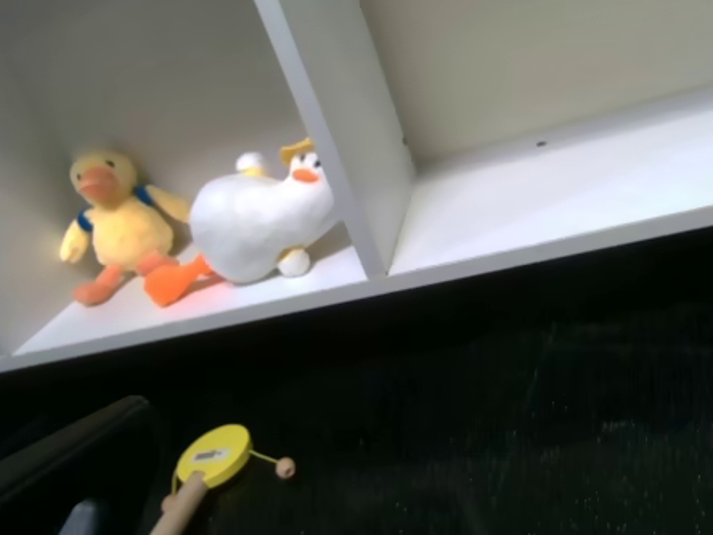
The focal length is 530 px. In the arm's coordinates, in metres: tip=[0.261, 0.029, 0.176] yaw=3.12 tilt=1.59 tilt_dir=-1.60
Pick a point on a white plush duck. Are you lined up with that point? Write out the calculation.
White plush duck: at (259, 216)
Going straight down, the gripper lands: below the image
Error right in the image ≈ -0.117 m
Error up in the image ≈ 0.239 m
Image right, in the arm's axes = (cos(yaw), sin(yaw)) = (cos(3.12), sin(3.12)) = (-1.000, 0.022)
Image up, in the arm's axes = (-sin(yaw), cos(yaw)) = (-0.022, -1.000)
Move = error right × image right + error up × image up = -0.117 × (-1.000, 0.022) + 0.239 × (-0.022, -1.000) = (0.112, -0.242) m
Goal = tip + move = (0.261, 0.029) + (0.112, -0.242) = (0.373, -0.213) m
Distance to move = √(0.112² + (-0.242)²) = 0.267 m
Lined up (within 0.02 m)? 0.267 ≥ 0.02, so no
